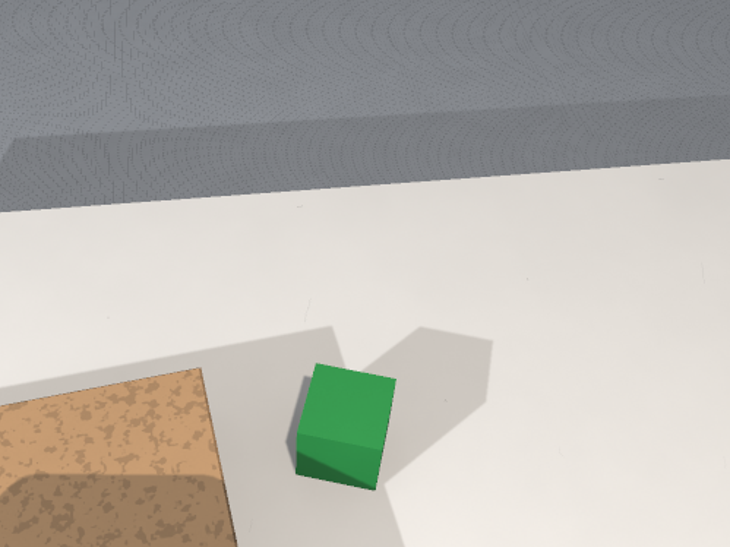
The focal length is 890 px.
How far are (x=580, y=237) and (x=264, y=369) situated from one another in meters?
0.15

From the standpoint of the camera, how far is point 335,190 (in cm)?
39.1

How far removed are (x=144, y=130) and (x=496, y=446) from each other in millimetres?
1621

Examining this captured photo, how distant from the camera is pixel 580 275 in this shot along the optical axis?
36.9 centimetres

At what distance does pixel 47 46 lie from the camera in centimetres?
197.5

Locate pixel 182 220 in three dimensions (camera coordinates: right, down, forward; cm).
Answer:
(-7.7, -2.2, 37.3)

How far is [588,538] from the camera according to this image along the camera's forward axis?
293mm

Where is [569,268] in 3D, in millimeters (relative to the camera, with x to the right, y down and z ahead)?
(85, -2, 371)

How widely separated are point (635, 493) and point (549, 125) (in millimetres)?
1688

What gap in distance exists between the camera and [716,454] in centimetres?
31.8

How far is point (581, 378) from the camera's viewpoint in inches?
13.19

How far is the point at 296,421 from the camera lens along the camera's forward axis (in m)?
0.31

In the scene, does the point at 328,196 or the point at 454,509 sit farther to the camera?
the point at 328,196

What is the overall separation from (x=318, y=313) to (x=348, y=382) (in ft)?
0.19

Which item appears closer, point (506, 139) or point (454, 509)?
point (454, 509)

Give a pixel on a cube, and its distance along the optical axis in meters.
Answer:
[344,426], 0.282 meters

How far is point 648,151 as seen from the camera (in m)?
1.88
